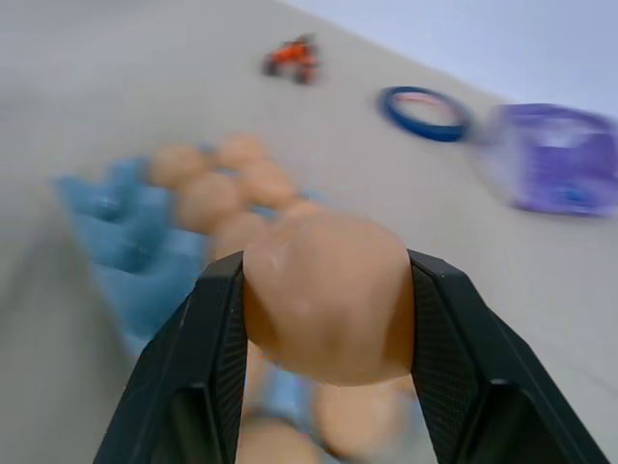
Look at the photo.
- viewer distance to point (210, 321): 6.6 cm
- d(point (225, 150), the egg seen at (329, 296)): 23.7 cm
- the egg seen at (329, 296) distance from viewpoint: 8.0 cm
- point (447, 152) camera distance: 42.1 cm
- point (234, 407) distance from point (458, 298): 4.6 cm
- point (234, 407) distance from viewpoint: 7.0 cm
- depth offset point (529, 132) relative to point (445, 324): 32.1 cm
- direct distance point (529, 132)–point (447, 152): 8.1 cm
